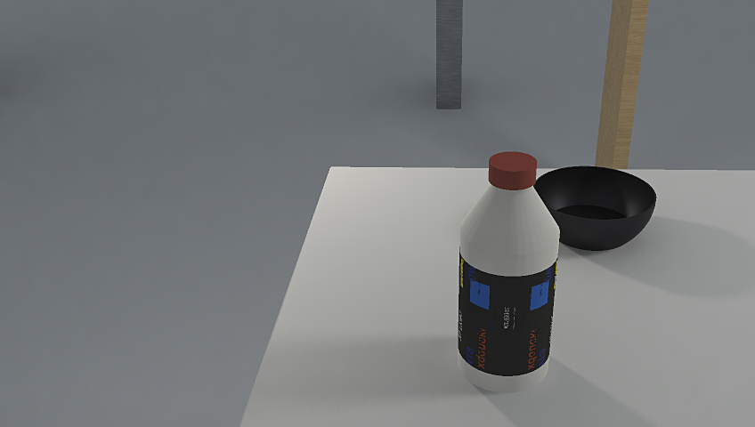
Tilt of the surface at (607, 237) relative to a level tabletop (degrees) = 70
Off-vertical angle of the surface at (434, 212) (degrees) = 90
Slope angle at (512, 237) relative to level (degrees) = 59
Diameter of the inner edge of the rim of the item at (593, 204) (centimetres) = 10.6
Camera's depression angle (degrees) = 29
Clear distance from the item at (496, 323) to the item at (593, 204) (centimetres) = 12.9
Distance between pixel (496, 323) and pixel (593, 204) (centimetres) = 29.4
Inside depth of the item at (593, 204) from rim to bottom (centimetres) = 3.6
